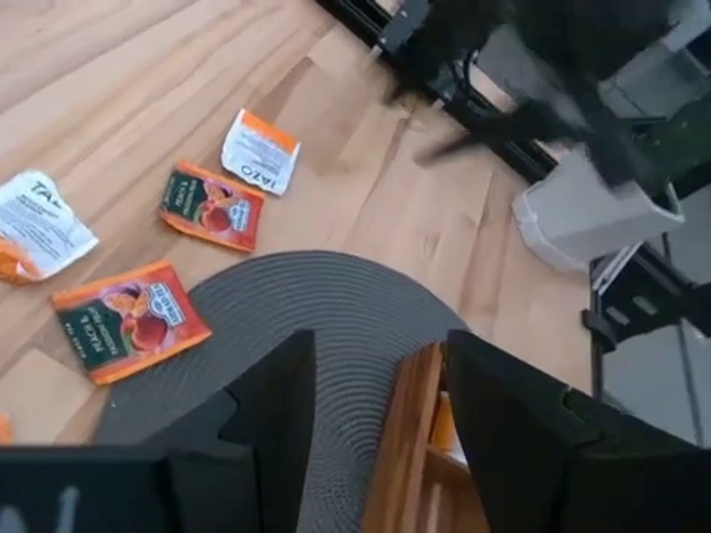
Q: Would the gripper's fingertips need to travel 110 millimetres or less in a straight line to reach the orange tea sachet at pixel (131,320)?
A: no
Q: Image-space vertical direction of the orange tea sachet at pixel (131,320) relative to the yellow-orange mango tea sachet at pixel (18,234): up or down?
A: down
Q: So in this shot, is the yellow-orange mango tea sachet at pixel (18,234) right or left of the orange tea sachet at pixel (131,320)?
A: left
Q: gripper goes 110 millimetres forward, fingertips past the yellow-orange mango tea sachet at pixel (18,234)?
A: no
